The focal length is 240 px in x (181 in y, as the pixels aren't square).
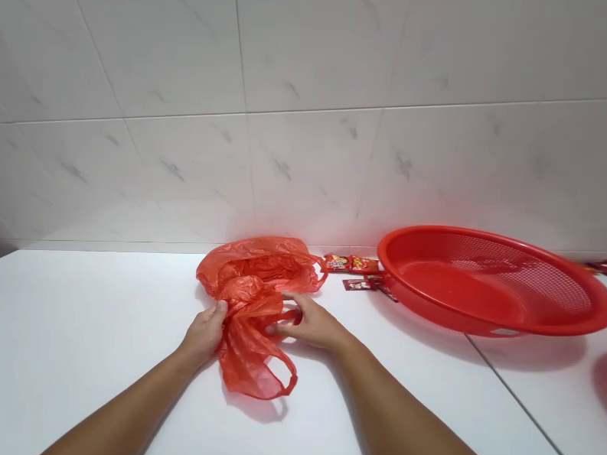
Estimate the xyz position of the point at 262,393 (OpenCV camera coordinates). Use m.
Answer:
(-0.051, 0.279, 0.277)

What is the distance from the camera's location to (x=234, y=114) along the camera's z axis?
475 mm

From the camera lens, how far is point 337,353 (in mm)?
345

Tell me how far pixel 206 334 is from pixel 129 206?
19.59 inches

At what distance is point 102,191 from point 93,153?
123mm

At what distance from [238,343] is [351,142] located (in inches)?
20.58

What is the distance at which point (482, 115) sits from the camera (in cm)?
50.1

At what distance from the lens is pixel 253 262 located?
0.579 meters

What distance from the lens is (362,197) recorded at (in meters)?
0.603

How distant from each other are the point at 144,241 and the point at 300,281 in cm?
49.8

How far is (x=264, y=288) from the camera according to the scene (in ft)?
1.249

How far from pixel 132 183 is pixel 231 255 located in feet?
1.128

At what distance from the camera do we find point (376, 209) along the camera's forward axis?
629mm

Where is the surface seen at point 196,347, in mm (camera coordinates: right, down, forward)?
(-161, 242, 325)

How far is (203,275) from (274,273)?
0.191 meters

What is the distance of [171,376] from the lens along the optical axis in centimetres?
28.8

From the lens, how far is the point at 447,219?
0.653m

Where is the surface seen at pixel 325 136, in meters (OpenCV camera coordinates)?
(0.038, -0.233, 0.510)
